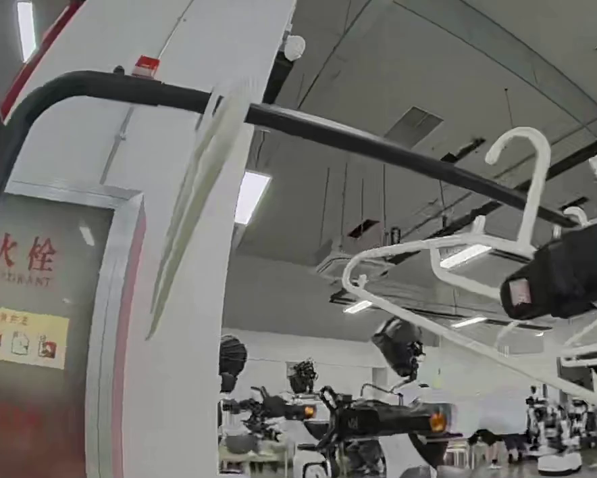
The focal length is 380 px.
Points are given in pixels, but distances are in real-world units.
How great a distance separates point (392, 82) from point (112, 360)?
4036 mm

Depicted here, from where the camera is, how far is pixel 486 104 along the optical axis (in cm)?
406.1

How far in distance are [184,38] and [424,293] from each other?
6.372m

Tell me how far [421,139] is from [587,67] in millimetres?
2314

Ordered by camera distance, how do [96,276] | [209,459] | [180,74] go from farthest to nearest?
1. [180,74]
2. [209,459]
3. [96,276]

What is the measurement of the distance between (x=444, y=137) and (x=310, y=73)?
193.2 cm

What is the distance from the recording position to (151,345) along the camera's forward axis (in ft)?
3.665

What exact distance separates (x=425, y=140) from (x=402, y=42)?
1.542 m

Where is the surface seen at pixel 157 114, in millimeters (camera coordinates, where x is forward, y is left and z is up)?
(1398, 552, 466)

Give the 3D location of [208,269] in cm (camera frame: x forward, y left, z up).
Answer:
(128.6, 30.2, -9.2)

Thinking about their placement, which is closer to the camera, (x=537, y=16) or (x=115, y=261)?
(x=115, y=261)

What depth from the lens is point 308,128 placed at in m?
0.358

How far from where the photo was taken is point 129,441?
3.218ft

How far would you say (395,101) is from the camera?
428.4 cm

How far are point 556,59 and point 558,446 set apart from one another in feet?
18.478

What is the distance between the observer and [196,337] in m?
1.186

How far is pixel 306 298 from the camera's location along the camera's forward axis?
23.211ft

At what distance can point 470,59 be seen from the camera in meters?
3.578

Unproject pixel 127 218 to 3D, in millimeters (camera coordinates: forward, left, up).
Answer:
(1007, 463, 66)

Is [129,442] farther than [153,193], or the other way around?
[153,193]

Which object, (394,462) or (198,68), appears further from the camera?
(198,68)

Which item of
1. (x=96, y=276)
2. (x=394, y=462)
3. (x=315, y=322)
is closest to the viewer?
(x=96, y=276)

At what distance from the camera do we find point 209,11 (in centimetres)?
168.8
